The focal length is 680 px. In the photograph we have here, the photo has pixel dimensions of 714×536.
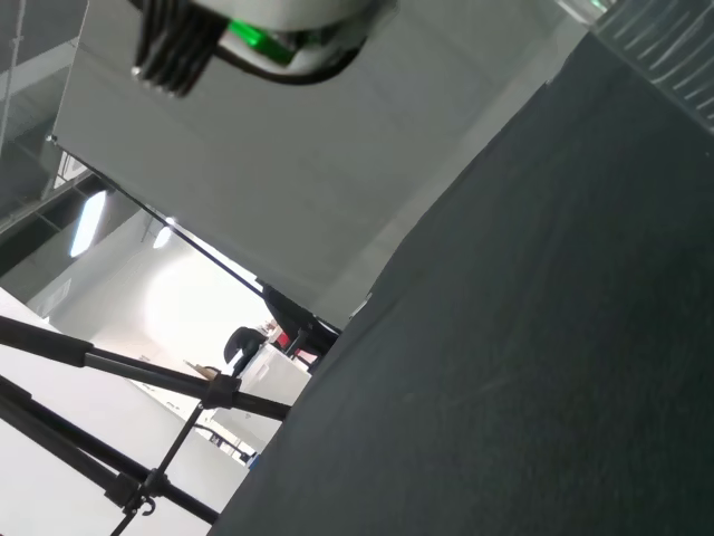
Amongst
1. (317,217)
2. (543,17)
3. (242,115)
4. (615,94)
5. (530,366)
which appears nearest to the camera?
(530,366)

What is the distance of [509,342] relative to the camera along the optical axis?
0.252 metres

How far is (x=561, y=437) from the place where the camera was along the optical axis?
0.557 ft

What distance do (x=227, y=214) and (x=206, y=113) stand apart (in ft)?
1.492

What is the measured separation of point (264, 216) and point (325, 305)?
0.497m

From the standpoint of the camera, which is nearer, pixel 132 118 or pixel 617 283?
pixel 617 283

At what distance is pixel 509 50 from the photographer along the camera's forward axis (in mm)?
1672

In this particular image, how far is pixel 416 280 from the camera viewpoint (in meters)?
0.567

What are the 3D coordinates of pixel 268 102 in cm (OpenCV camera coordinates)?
(-26.9, -48.9, 199.9)

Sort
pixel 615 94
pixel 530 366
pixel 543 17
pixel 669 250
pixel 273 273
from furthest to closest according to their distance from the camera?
pixel 273 273, pixel 543 17, pixel 615 94, pixel 530 366, pixel 669 250

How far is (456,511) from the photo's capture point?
0.193 metres

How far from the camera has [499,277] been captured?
0.331m

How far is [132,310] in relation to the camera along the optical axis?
7.787m

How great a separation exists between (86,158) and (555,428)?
250.4cm

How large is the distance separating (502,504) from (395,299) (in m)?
0.432

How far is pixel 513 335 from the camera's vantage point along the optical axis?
25.3cm

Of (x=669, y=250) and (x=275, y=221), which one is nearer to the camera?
(x=669, y=250)

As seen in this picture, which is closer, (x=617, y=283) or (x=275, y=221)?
(x=617, y=283)

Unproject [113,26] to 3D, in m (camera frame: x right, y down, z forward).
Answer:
(-0.701, -0.691, 1.953)

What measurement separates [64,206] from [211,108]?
5.894 metres

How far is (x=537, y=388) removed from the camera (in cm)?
20.3

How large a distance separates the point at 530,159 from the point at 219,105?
67.61 inches

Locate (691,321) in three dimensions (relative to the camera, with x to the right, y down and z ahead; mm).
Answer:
(74, 12, 154)
